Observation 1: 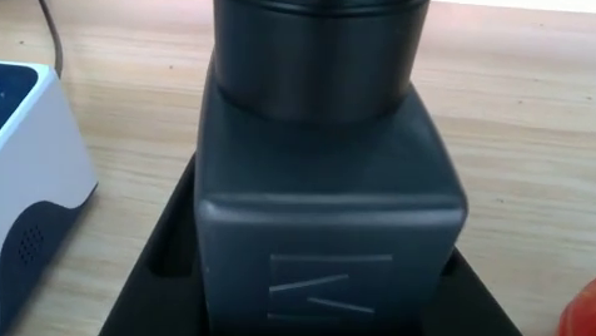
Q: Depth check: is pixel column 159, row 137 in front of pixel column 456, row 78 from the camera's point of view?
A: yes
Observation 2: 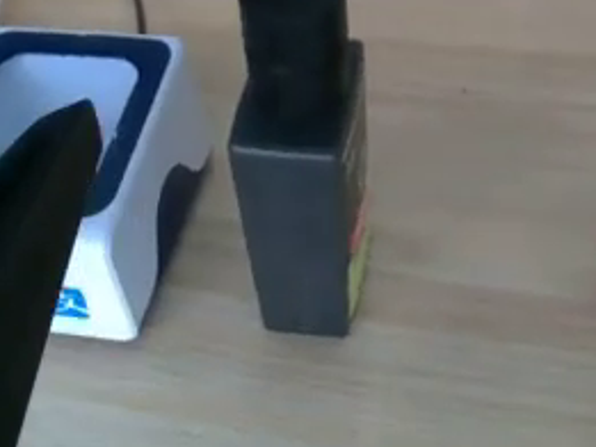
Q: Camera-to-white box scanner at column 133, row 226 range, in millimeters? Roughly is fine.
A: 281 mm or so.
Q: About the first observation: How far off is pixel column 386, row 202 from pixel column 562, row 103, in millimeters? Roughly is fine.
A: roughly 291 mm
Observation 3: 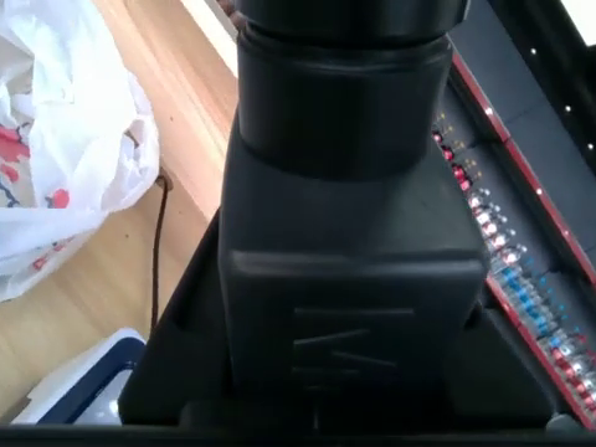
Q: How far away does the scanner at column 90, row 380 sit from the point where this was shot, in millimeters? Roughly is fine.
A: The camera is 180 mm from the scanner at column 90, row 380.
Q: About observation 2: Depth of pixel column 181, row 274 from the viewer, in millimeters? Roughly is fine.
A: That's 325 mm.
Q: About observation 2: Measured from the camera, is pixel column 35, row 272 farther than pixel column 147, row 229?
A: no
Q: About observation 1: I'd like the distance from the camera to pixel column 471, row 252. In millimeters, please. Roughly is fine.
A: About 193 mm from the camera.
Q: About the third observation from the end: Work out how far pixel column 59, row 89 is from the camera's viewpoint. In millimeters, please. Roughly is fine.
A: Approximately 156 mm.
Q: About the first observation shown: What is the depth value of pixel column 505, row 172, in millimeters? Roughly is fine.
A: The depth is 237 mm.
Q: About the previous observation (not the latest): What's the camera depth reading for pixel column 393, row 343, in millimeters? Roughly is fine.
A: It's about 296 mm away.
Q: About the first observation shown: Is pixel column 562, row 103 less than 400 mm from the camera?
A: yes
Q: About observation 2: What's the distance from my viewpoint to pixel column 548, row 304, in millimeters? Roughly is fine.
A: I'd estimate 299 mm.
